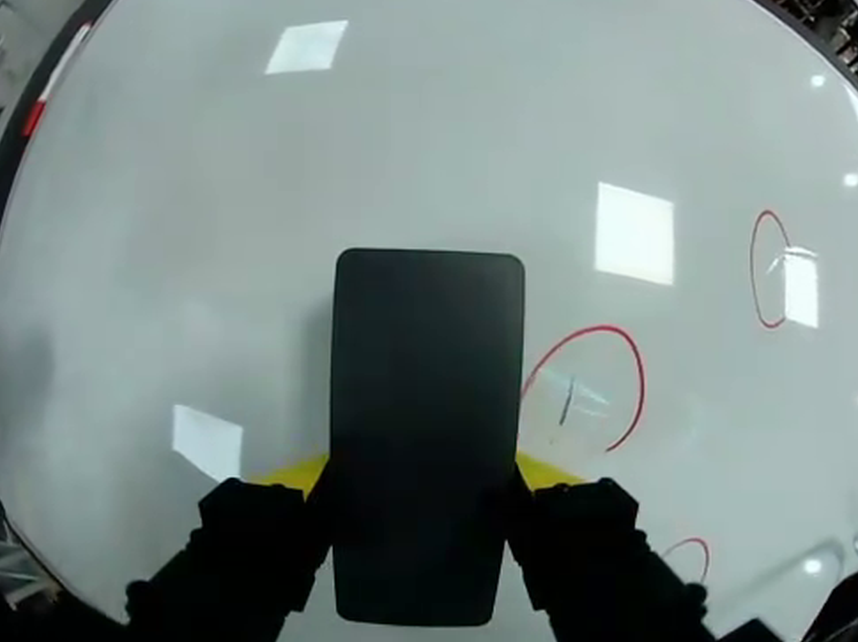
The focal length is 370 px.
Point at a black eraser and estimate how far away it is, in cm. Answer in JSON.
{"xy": [425, 427], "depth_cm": 8.9}
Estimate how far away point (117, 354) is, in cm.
13.8
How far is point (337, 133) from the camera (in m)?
0.135
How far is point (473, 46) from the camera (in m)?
0.133
